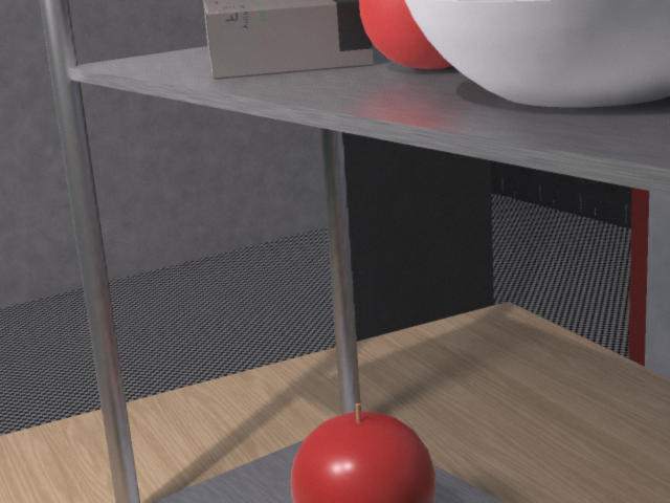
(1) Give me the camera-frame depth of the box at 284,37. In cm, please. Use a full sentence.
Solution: Along the camera's viewing axis, the box at 284,37 is 43.8 cm out.
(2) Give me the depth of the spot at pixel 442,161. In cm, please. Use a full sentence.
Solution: The distance from the camera to the spot at pixel 442,161 is 263.2 cm.
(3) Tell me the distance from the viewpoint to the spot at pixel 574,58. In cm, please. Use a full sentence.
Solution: In camera coordinates, the spot at pixel 574,58 has a depth of 29.6 cm.
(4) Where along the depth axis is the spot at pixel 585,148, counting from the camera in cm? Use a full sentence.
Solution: Looking through the camera, the spot at pixel 585,148 is about 26.8 cm away.
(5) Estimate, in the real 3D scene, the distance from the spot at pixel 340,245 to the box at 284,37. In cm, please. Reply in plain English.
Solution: Straight-line distance, the spot at pixel 340,245 to the box at 284,37: 23.0 cm.
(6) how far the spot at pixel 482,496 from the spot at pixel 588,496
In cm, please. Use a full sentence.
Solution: The segment joining the spot at pixel 482,496 and the spot at pixel 588,496 has a length of 6.3 cm.
